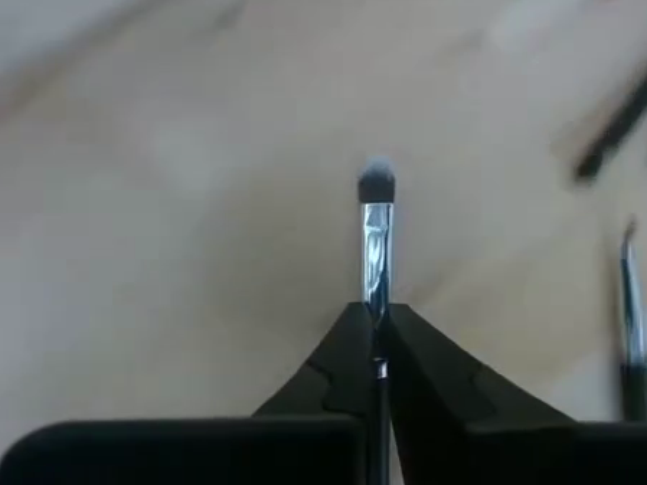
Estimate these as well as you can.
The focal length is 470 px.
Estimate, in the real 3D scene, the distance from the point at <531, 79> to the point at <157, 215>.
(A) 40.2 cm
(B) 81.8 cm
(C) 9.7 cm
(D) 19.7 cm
(C) 9.7 cm

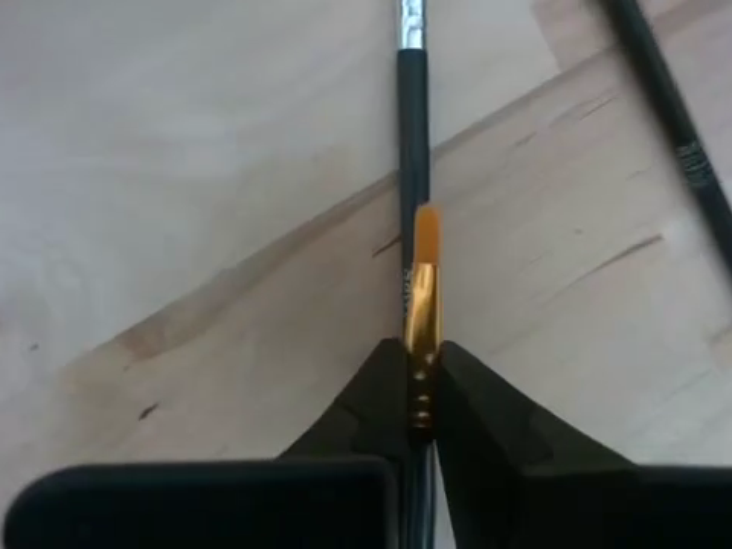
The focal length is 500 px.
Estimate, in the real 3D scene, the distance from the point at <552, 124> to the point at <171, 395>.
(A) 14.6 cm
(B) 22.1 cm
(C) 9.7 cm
(C) 9.7 cm

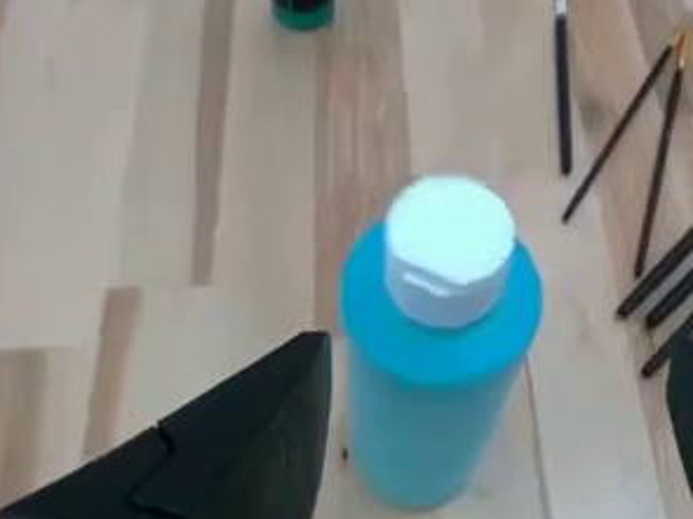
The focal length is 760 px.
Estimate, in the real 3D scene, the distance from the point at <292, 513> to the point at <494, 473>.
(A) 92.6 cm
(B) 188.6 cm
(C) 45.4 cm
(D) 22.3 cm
(D) 22.3 cm

